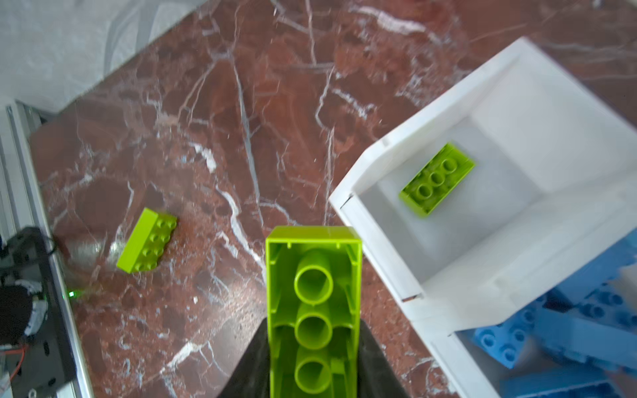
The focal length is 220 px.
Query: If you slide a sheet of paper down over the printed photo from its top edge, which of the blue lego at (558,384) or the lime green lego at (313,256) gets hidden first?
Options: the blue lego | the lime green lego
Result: the lime green lego
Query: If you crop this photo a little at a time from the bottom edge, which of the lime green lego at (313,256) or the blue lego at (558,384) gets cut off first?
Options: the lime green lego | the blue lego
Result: the blue lego
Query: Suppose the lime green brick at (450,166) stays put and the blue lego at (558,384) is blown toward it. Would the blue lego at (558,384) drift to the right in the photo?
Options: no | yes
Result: no
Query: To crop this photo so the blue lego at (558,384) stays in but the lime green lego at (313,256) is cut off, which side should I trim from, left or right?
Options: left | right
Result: left
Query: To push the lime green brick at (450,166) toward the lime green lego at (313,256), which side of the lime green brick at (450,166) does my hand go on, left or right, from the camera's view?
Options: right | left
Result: right
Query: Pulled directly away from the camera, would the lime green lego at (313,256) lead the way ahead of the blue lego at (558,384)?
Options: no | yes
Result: no
